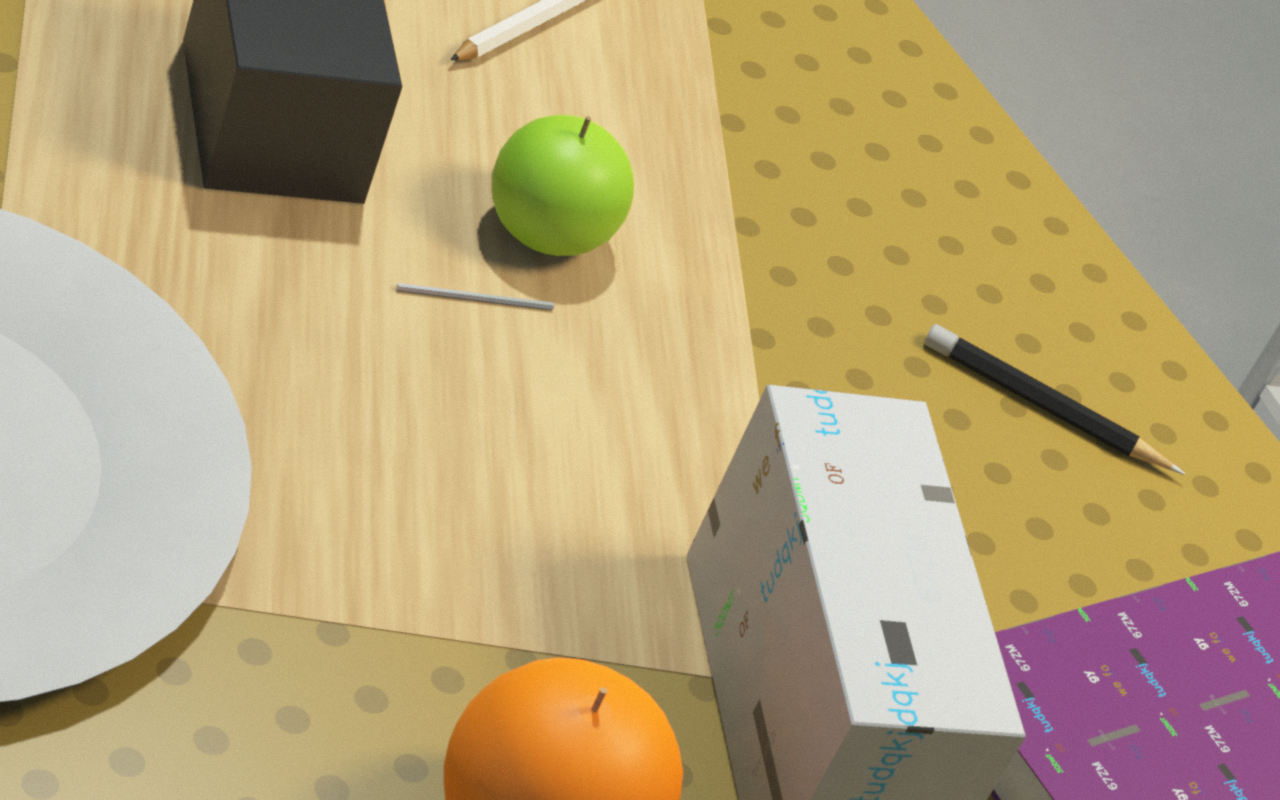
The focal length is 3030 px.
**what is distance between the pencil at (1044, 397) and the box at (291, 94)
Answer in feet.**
Looks like 1.1 ft.

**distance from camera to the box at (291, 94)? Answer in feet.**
Around 4.0 ft.

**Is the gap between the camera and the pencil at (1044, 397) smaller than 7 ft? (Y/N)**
Y.

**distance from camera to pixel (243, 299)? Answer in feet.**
4.0 ft from the camera.

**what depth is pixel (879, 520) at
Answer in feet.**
3.5 ft from the camera.

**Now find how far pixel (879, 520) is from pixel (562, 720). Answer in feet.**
~0.5 ft

